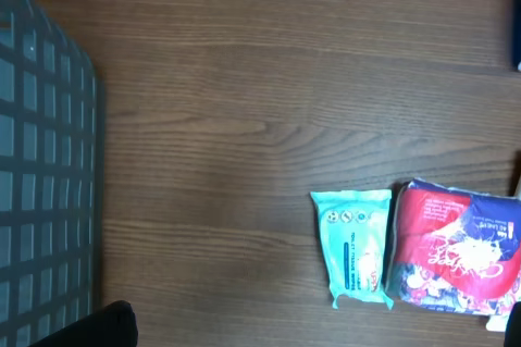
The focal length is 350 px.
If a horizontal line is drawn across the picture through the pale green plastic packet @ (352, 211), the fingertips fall below it.
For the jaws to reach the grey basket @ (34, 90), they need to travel 20.4 cm to the left, 3.0 cm up and 19.1 cm forward.
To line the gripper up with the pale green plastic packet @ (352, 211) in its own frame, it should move 4.1 cm to the right and 10.8 cm down.
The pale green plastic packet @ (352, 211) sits 37.9 cm from the camera.
